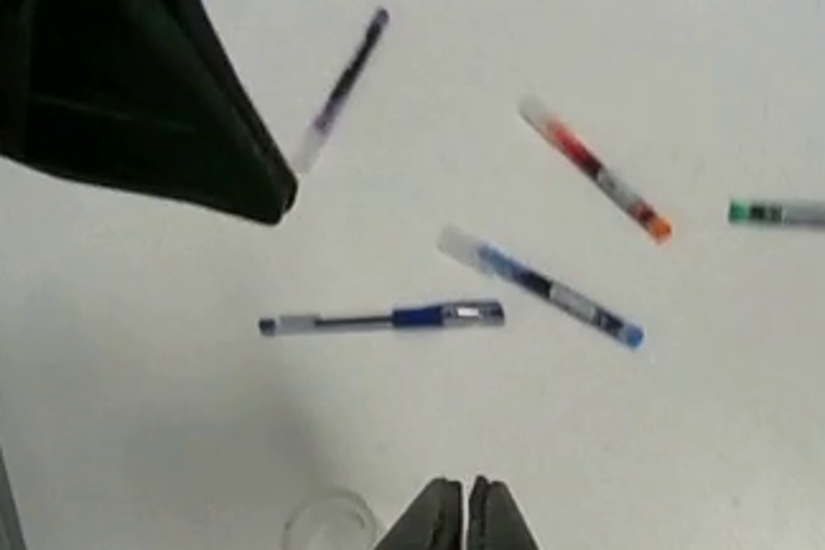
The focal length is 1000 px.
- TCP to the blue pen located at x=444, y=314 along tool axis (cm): 31.2
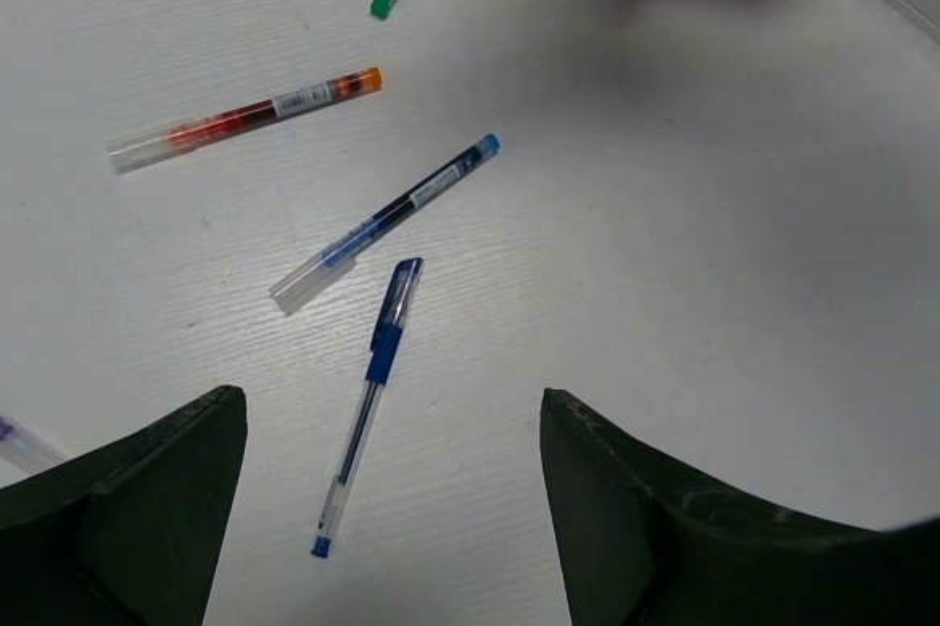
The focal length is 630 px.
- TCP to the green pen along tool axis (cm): 26.7
